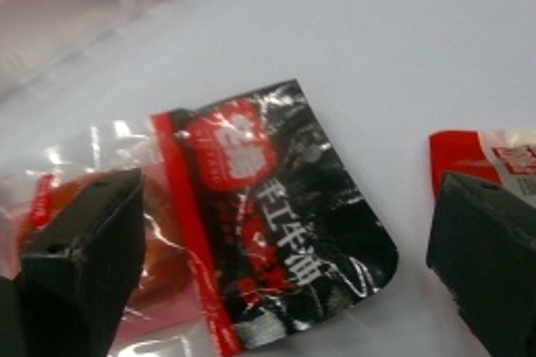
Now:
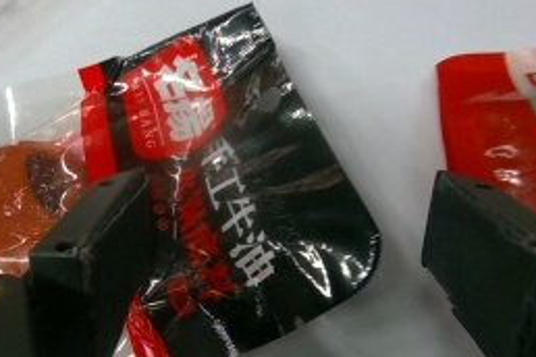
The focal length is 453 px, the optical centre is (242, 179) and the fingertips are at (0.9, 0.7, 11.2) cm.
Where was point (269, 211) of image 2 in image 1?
[316, 233]
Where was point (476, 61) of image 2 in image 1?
[457, 135]
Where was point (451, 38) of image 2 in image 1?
[439, 116]
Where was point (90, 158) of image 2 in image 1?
[169, 188]
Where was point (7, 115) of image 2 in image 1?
[91, 147]
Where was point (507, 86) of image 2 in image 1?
[479, 155]
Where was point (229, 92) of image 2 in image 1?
[276, 144]
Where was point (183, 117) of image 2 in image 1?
[239, 160]
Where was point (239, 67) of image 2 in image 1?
[284, 126]
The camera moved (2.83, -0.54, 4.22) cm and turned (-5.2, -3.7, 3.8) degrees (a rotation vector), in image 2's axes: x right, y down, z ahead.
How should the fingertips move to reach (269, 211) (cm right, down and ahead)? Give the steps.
Same point in image 1: (316, 233)
Lens distortion: small
Corrected for the turn = (316, 233) rotated by (5.2, 3.7, -3.8) degrees = (348, 186)
Disparity in x = 348 - 269 = 79 px
Pixels from centre = 348 - 242 = 106 px
Depth = (focal length * move right - pixels from centre * move ahead) / disparity = (453 * 2.83 - 106 * 4.22) / 79 = (1281.99 - 447.32) / 79 = 834.67 / 79 = 10.6 cm
Right of the camera = (x - centre x) * depth / focal length = (269 - 242) * 10.6 / 453 = 0.6 cm
Down from the camera = (y - centre y) * depth / focal length = (211 - 179) * 10.6 / 453 = 0.7 cm
Offset = (right, down, depth) - fingertips = (0.6, 0.7, 10.6) - (0.9, 0.7, 11.2) = (-0.3, 0.0, -0.6) cm
Would the fingertips close on that exact spot? yes
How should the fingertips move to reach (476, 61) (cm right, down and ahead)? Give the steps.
Same point in image 1: (457, 135)
Lens distortion: small
Corrected for the turn = (457, 135) rotated by (5.2, 3.7, -3.8) degrees = (493, 75)
Disparity in x = 493 - 476 = 17 px
Pixels from centre = 493 - 242 = 251 px
Depth = (focal length * move right - pixels from centre * move ahead) / disparity = (453 * 2.83 - 251 * 4.22) / 17 = (1281.99 - 1059.22) / 17 = 222.77 / 17 = 13.1 cm
Right of the camera = (x - centre x) * depth / focal length = (476 - 242) * 13.1 / 453 = 6.8 cm
Down from the camera = (y - centre y) * depth / focal length = (61 - 179) * 13.1 / 453 = -3.4 cm
Offset = (right, down, depth) - fingertips = (6.8, -3.4, 13.1) - (0.9, 0.7, 11.2) = (5.9, -4.1, 1.9) cm
Would the fingertips close on that exact spot? no
